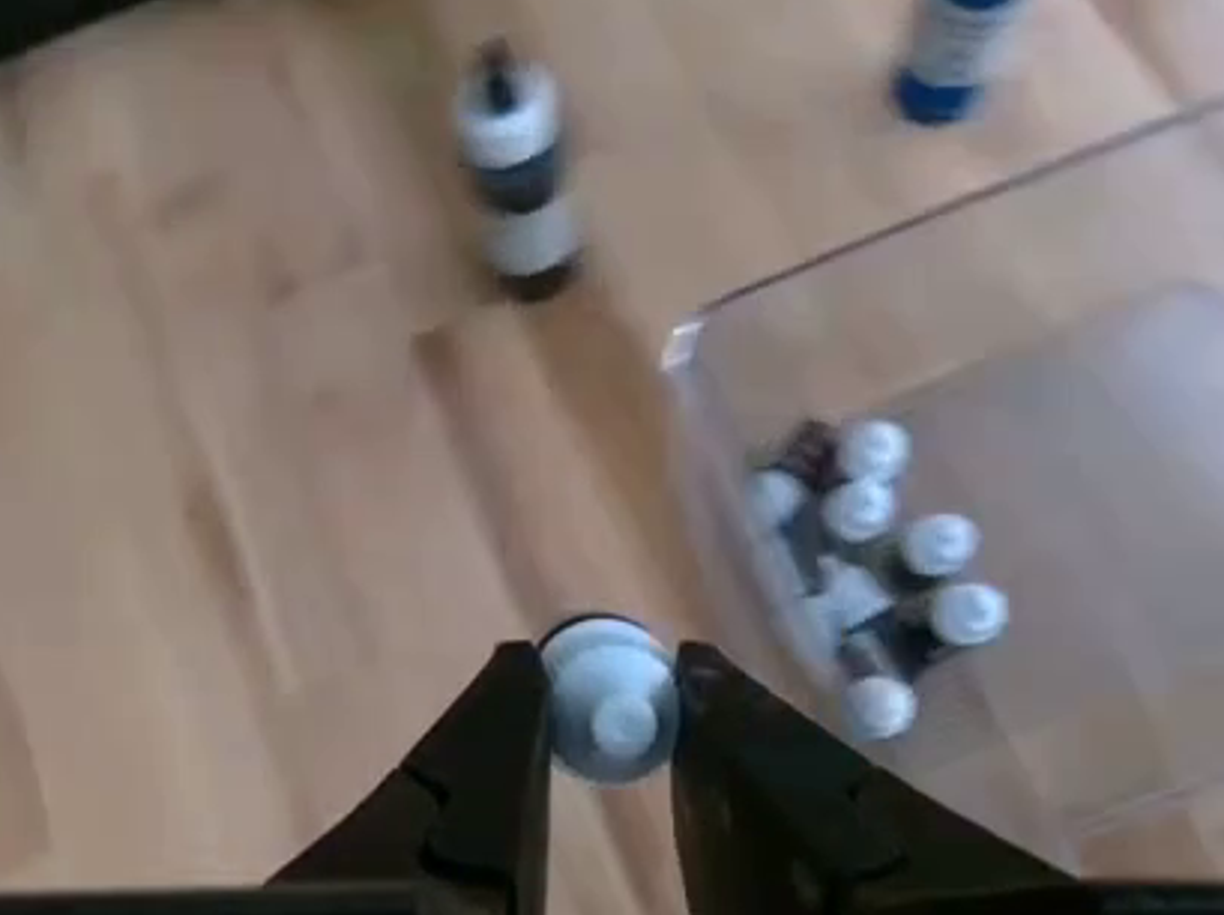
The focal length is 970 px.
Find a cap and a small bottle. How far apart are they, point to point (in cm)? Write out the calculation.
Cap: pixel (968, 605), depth ~ 29.1 cm
Small bottle: pixel (941, 100), depth ~ 36.7 cm
Difference in the image plane ~ 18.8 cm
Depth difference = 36.7 - 29.1 = 7.6 cm
Straight-line distance = sqrt(difference in the image plane**2 + depth difference**2) = sqrt(18.8**2 + 7.6**2) = 20.3 cm
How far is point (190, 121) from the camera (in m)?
0.423
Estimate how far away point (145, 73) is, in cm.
43.4
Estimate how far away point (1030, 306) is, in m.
0.354
